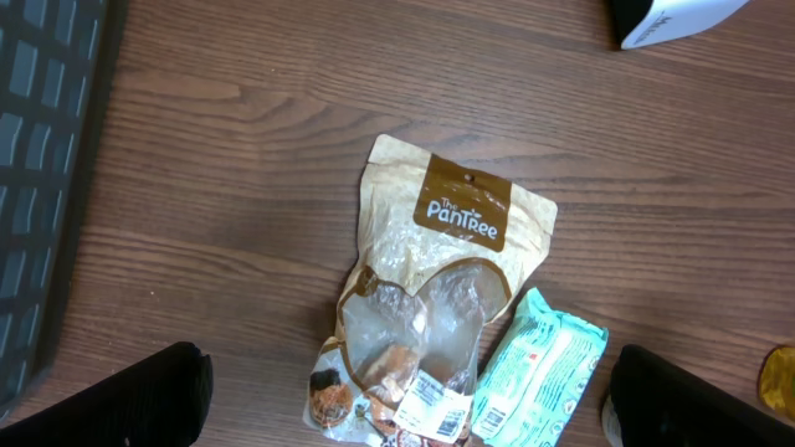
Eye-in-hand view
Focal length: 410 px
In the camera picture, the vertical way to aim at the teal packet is down.
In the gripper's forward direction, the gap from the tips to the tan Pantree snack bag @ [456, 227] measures 7.3 inches.
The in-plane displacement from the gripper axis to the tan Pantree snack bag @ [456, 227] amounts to 1.6 inches to the right and 2.2 inches down.
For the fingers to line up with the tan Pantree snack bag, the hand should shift 1.6 inches to the right.
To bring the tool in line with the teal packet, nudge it right.
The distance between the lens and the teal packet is 11.9 inches.
